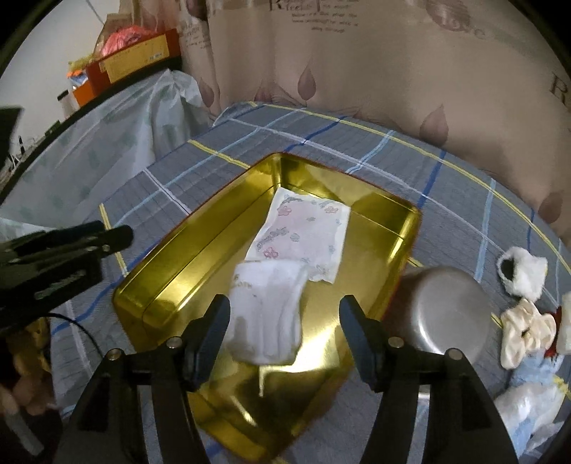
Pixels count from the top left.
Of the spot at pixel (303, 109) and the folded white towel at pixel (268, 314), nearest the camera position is the folded white towel at pixel (268, 314).
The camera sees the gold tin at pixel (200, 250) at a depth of 8.4in.
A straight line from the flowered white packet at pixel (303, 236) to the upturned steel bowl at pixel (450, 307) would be 5.6in long.
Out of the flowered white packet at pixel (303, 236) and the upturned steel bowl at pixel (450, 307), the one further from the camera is the flowered white packet.
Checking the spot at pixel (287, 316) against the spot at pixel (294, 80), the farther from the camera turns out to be the spot at pixel (294, 80).
